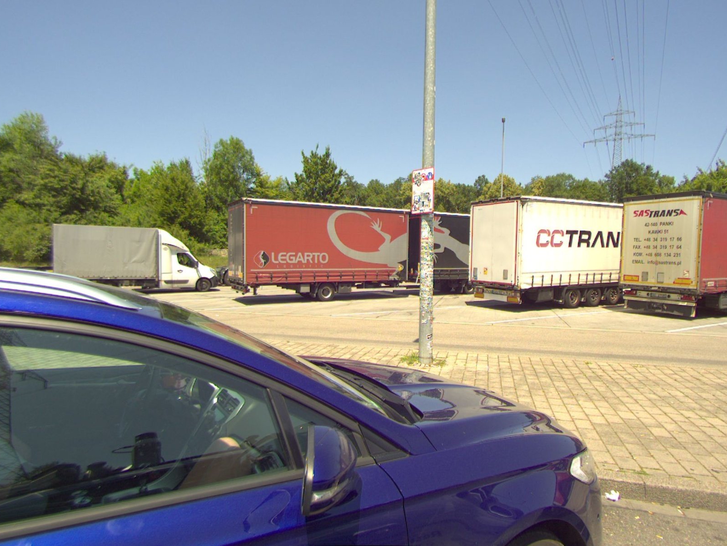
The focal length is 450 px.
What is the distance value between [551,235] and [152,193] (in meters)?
33.3

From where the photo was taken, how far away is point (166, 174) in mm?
37400

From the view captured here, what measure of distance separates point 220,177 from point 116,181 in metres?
12.4

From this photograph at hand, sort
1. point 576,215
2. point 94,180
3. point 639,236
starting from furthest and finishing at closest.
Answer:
point 94,180, point 576,215, point 639,236

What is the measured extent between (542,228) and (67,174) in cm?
3632

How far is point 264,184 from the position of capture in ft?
145

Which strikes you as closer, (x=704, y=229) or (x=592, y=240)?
(x=704, y=229)

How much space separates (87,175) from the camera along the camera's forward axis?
39.4 metres

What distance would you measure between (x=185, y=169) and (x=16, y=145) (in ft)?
45.4

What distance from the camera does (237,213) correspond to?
17577mm

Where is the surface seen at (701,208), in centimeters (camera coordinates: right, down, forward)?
(1079, -199, 1420)

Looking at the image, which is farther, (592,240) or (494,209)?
(592,240)

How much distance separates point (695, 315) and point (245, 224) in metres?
16.2

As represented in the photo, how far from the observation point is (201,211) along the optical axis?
3990cm

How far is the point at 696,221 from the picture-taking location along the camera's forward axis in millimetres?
14008

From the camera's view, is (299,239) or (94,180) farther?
(94,180)

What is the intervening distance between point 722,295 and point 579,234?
497 centimetres

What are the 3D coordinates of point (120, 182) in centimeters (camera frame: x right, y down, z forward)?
(-2432, -872, 4501)

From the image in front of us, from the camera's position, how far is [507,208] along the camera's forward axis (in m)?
16.1

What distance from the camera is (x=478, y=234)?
17.4 m

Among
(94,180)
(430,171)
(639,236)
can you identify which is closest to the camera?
(430,171)

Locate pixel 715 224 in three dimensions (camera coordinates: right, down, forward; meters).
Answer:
(11.66, -1.53, 14.72)

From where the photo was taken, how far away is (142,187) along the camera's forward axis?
136 ft
